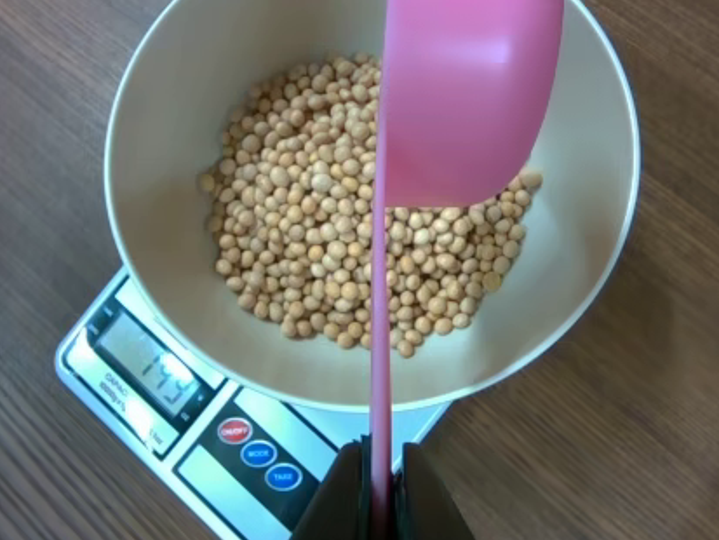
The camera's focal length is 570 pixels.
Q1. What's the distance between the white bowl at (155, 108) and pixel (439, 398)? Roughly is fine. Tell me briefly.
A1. The distance of the white bowl at (155, 108) from pixel (439, 398) is about 138 mm.

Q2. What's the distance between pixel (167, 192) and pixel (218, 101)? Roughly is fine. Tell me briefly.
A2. The distance of pixel (167, 192) from pixel (218, 101) is about 45 mm.

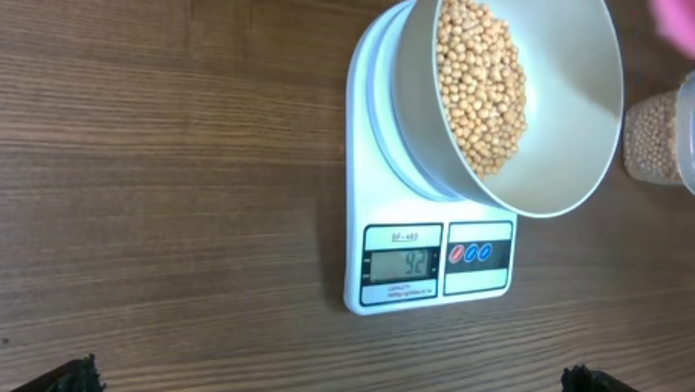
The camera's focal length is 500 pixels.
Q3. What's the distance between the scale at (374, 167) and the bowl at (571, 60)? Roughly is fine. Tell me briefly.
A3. The distance of the scale at (374, 167) from the bowl at (571, 60) is about 160 mm.

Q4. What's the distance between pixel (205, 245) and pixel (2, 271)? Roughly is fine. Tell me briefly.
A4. The distance of pixel (205, 245) from pixel (2, 271) is about 101 mm.

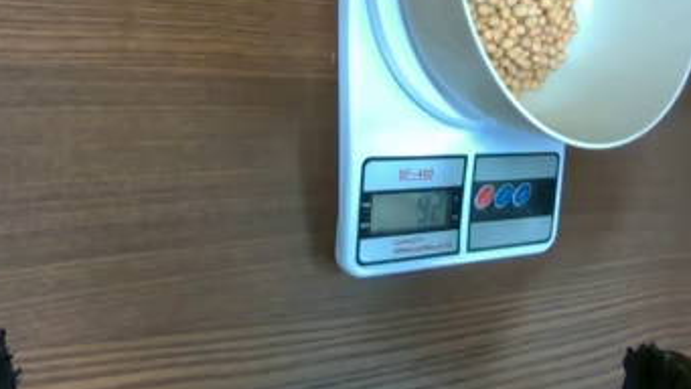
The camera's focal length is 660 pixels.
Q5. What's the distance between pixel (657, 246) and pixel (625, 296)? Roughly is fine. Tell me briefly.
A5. The distance of pixel (657, 246) from pixel (625, 296) is about 48 mm.

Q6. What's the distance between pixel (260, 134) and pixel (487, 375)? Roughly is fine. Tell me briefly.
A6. The distance of pixel (260, 134) from pixel (487, 375) is about 205 mm.

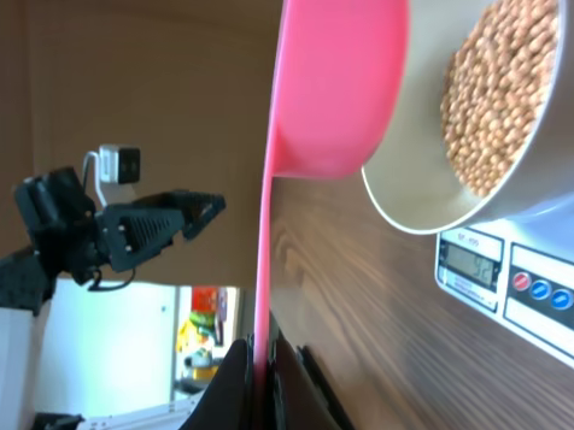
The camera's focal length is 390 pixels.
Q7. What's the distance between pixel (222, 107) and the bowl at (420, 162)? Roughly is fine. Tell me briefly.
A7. The distance of pixel (222, 107) from the bowl at (420, 162) is about 748 mm.

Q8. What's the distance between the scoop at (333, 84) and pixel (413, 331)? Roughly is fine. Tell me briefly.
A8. The distance of the scoop at (333, 84) from pixel (413, 331) is about 358 mm.

